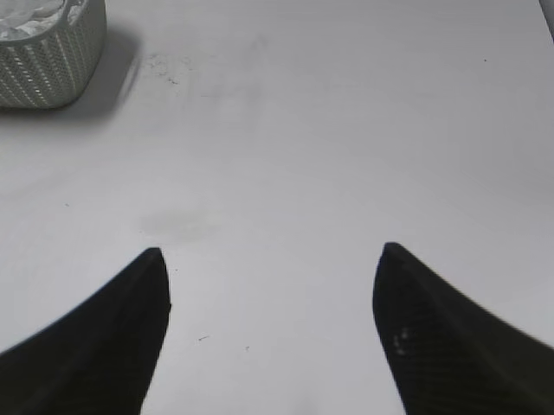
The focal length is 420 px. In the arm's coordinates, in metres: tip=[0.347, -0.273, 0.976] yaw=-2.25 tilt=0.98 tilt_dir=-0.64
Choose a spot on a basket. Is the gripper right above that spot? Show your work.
Basket: at (47, 68)
Spot straight below the gripper: (287, 377)
Gap right in the image ≈ -0.187 m
Gap up in the image ≈ 0.228 m
Image right, in the arm's axes = (cos(yaw), sin(yaw)) = (cos(-2.25), sin(-2.25)) = (-0.628, -0.778)
Image up, in the arm's axes = (-sin(yaw), cos(yaw)) = (0.778, -0.628)
Move = gap right × image right + gap up × image up = -0.187 × (-0.628, -0.778) + 0.228 × (0.778, -0.628) = (0.295, 0.002) m
Target = tip + move = (0.347, -0.273) + (0.295, 0.002) = (0.642, -0.271) m
Distance to move = √(0.295² + 0.002²) = 0.295 m
Lined up (within 0.02 m)? 0.295 ≥ 0.02, so no
